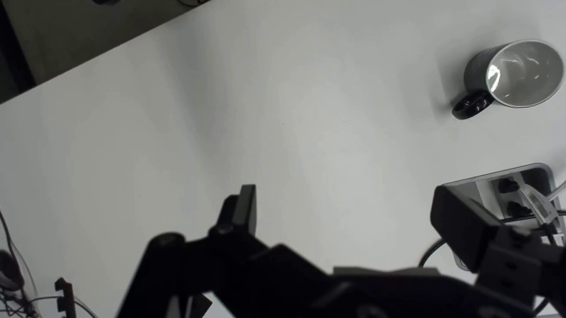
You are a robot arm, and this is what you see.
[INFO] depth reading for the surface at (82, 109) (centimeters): 70.2
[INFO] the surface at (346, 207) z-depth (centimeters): 59.7
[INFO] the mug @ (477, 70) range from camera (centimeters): 45.2
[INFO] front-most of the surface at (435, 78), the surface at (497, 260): surface at (497, 260)
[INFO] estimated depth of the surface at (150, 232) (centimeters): 72.7
